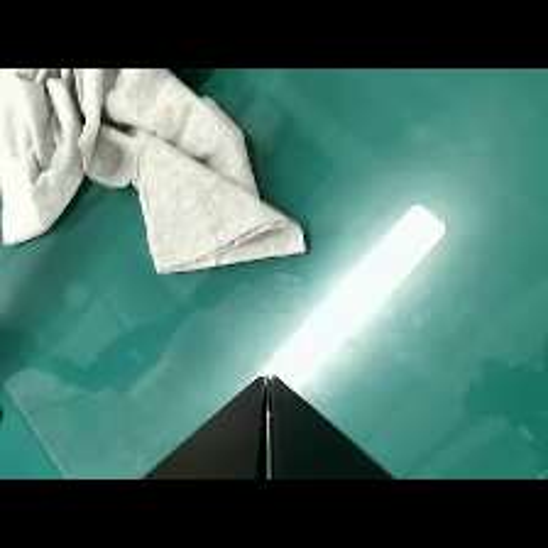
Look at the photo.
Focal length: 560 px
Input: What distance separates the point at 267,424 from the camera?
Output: 13.9 centimeters
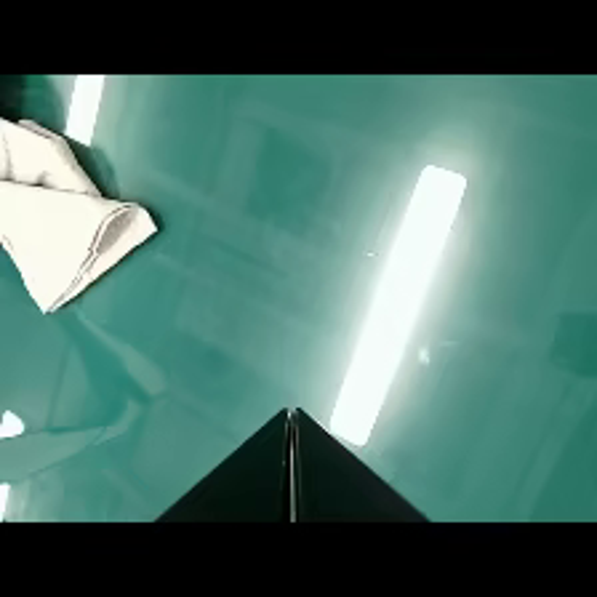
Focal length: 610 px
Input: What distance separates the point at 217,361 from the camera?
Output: 44.2 centimeters
